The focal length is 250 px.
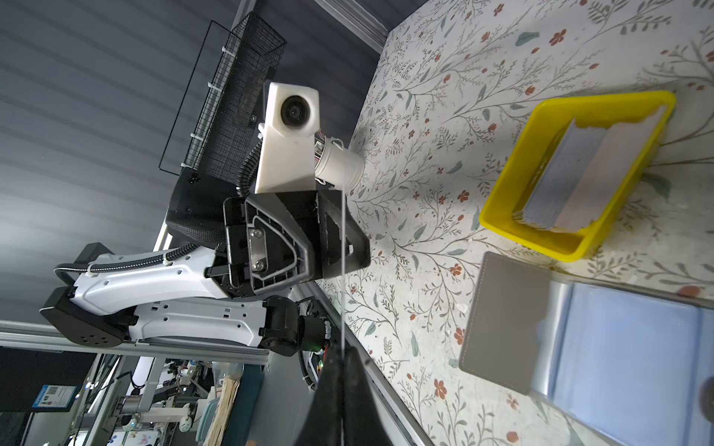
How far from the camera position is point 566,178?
21.0 cm

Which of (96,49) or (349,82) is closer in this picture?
(96,49)

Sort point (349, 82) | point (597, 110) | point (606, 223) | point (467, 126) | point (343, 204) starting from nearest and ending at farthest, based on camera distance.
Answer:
point (343, 204) → point (606, 223) → point (597, 110) → point (467, 126) → point (349, 82)

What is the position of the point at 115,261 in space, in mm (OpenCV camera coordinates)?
(-301, 54, 328)

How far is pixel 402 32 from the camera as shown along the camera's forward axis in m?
0.672

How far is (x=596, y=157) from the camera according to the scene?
0.197 meters

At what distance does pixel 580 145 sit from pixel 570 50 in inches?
5.99

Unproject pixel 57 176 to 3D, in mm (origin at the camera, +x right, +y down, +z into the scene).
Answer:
(-637, -86, 551)

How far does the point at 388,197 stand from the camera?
499mm

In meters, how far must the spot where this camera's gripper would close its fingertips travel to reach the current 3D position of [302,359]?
0.553

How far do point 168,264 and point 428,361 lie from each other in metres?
0.343

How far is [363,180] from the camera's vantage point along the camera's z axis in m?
0.609

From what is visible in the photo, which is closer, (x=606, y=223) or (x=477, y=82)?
(x=606, y=223)

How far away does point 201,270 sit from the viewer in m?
0.297

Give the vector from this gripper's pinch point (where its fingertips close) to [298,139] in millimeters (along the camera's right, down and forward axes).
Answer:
(-34, -105, 93)

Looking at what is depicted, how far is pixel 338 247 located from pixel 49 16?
0.792m

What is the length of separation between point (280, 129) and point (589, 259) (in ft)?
0.908

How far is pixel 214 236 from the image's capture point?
245 millimetres

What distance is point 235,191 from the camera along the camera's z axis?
0.252 meters

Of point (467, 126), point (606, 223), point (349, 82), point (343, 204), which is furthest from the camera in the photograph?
point (349, 82)

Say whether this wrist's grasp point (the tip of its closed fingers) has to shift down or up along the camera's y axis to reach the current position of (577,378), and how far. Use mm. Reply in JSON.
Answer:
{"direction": "down", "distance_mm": 69}

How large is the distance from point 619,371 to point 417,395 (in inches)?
7.95

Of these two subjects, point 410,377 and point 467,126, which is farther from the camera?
point 467,126

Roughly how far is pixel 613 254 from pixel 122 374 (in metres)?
1.039

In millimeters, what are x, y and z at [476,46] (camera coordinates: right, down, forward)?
(217, -263, 410)

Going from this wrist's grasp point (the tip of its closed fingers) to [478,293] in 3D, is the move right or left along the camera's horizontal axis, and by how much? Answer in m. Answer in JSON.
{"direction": "right", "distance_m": 0.124}

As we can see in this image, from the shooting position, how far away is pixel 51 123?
535mm
